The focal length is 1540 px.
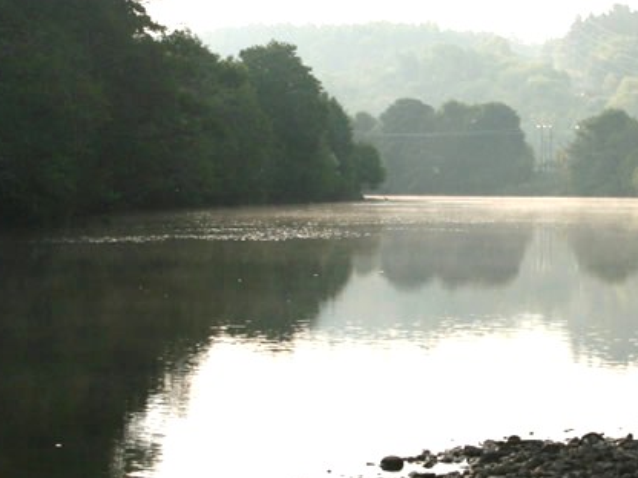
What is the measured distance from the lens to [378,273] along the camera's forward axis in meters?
30.3

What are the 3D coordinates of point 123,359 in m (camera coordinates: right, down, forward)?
(-1.99, 1.23, 15.99)

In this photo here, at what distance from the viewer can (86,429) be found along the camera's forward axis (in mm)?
11714

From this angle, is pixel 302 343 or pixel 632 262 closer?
pixel 302 343

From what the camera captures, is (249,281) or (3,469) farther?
(249,281)

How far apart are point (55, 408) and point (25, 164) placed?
108 feet

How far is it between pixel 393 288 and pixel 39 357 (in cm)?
1131

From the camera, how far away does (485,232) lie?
5357 centimetres

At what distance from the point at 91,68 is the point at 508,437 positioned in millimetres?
48822

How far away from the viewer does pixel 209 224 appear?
180ft

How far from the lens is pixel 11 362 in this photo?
1569 centimetres

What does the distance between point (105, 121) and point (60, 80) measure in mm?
10024

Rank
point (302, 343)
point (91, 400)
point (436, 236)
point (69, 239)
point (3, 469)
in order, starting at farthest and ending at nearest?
point (436, 236)
point (69, 239)
point (302, 343)
point (91, 400)
point (3, 469)

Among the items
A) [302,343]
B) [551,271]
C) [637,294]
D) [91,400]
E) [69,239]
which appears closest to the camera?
[91,400]

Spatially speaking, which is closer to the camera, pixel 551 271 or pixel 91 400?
pixel 91 400

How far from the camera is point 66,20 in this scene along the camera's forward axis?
57.4 m

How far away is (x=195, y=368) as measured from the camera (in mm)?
15299

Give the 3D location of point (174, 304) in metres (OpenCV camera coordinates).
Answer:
(-2.06, 0.93, 22.31)

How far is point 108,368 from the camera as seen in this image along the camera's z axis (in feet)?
50.1

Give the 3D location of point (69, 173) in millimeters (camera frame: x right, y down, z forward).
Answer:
(-7835, -2060, 49523)

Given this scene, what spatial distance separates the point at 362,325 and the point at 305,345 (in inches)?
108

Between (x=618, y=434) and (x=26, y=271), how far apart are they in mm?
18320

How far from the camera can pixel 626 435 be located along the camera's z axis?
10.8 metres
